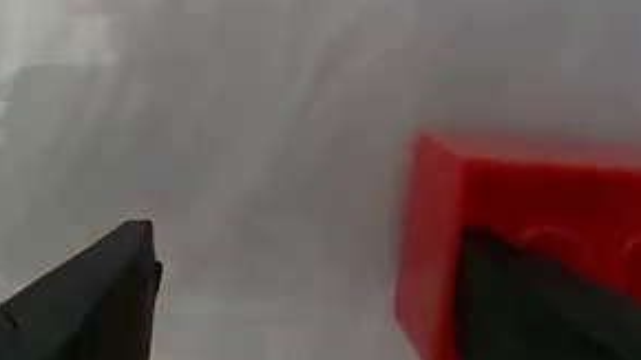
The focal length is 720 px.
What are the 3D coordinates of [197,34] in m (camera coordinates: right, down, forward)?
(-0.021, -0.025, 0.118)

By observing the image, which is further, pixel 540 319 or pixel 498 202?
pixel 498 202

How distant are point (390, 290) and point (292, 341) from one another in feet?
0.068

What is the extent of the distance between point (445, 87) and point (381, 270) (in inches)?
1.42

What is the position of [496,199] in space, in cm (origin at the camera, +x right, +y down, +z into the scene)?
(2.4, 0.3, 10.5)

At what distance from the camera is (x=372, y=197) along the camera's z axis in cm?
13.4

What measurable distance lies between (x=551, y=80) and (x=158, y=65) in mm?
71

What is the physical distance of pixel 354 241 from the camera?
0.136 metres

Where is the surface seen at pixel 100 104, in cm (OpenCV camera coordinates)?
(-3.8, -1.3, 11.8)

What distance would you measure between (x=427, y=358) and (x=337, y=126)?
0.042m

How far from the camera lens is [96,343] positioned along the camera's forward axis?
0.075 m

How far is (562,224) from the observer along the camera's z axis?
10.7 cm

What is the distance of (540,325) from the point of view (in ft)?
0.271

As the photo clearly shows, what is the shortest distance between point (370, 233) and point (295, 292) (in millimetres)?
18

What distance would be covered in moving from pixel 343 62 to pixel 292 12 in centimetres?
1.3

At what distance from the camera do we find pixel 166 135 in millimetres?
122

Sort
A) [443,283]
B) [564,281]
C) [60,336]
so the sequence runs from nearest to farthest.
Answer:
1. [60,336]
2. [564,281]
3. [443,283]

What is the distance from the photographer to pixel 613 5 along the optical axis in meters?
0.134

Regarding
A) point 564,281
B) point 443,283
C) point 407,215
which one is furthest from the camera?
point 407,215

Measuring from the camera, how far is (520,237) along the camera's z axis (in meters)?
0.106

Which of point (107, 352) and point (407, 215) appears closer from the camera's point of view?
point (107, 352)

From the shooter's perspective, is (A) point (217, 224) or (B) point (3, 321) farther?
(A) point (217, 224)

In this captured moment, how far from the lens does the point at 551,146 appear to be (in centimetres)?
12.8
